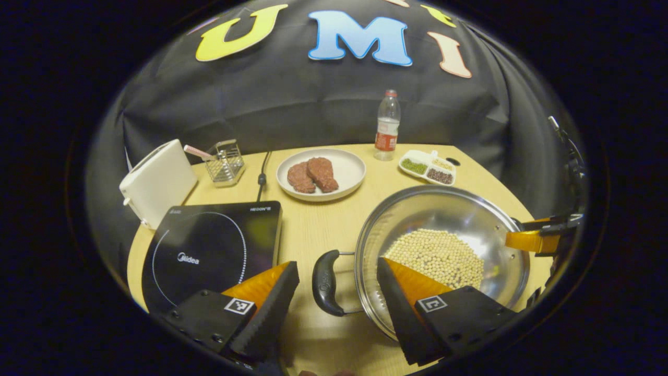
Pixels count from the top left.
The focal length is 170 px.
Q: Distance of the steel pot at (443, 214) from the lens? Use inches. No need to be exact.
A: Somewhere near 9 inches.
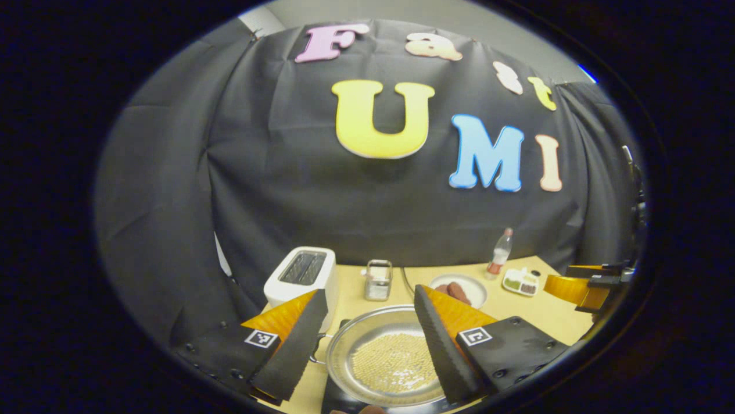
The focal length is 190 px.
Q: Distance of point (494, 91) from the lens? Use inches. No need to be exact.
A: Somewhere near 19 inches.
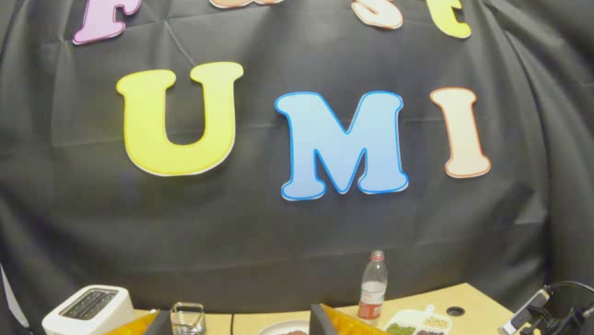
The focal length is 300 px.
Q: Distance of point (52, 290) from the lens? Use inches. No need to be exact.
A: Somewhere near 24 inches.
